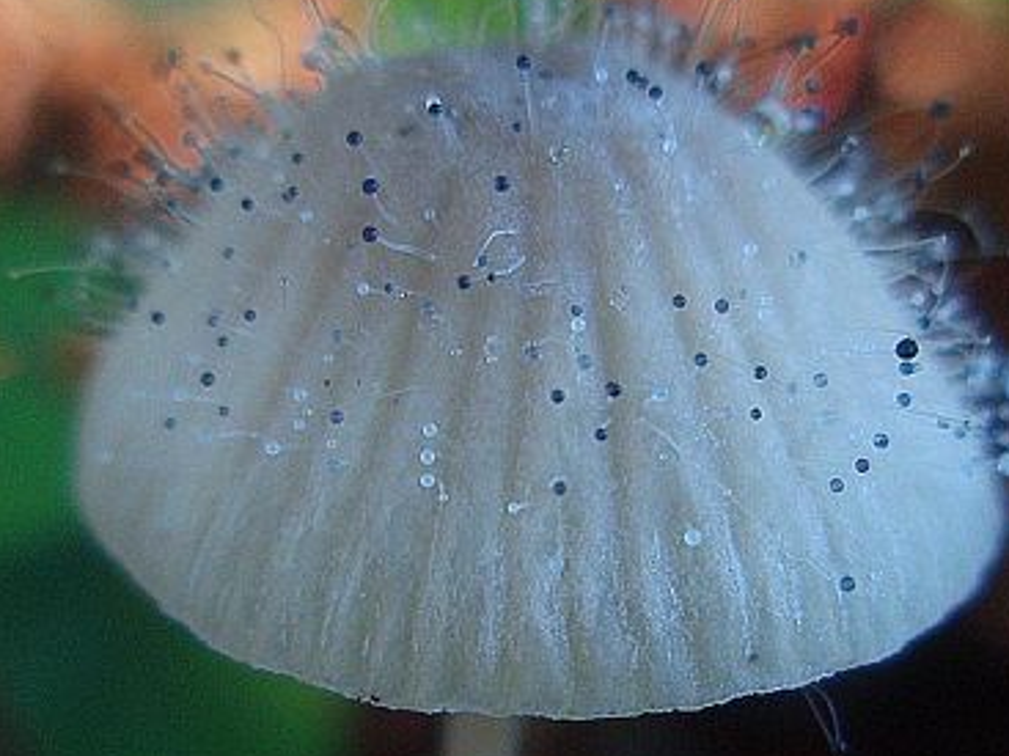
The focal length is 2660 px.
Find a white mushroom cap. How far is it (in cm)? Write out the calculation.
Pixel: (534, 399)
Opposite edges: (105, 358), (988, 449)
Apparent size = √((988 − 105)² + (449 − 358)²) = 888 px
Physical size ≈ 1.5 cm
Depth = focal length × physical size ÷ apparent size = 2660 × 1.5 ÷ 888 = 4.5 cm
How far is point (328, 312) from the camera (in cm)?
4.6
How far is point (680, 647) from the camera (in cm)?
4.3
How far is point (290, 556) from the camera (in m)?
0.04
